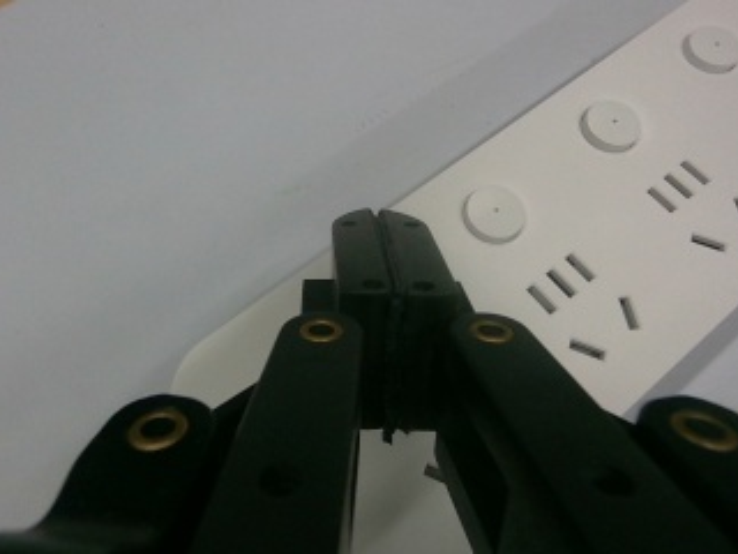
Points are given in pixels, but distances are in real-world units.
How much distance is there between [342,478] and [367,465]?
0.151 feet

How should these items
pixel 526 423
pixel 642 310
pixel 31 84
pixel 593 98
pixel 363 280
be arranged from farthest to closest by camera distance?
1. pixel 31 84
2. pixel 593 98
3. pixel 642 310
4. pixel 363 280
5. pixel 526 423

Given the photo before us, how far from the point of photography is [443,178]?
0.419 feet

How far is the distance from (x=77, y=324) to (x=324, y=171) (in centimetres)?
8.8

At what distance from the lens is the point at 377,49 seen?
0.609 ft

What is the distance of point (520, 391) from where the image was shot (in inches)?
2.56

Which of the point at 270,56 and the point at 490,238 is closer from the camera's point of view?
the point at 490,238

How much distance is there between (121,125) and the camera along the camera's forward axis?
0.168 meters

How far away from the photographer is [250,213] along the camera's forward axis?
0.156m

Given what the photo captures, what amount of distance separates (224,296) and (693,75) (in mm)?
146

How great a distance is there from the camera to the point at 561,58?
0.612 ft

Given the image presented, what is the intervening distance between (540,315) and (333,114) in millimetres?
101

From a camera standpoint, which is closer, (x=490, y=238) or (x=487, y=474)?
(x=487, y=474)

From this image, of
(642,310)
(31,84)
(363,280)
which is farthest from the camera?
(31,84)

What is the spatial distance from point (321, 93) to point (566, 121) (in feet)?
0.273

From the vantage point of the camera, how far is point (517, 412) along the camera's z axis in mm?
61

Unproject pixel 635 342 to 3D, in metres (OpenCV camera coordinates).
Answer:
(0.059, 0.015, 0.114)

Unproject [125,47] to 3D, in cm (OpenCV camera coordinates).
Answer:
(-9.1, -8.6, 18.2)

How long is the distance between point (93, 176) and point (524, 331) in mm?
147

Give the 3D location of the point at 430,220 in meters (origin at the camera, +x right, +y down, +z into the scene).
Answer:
(0.015, -0.014, 0.123)

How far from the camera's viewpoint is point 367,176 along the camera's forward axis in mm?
164

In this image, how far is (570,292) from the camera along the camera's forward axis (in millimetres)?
118
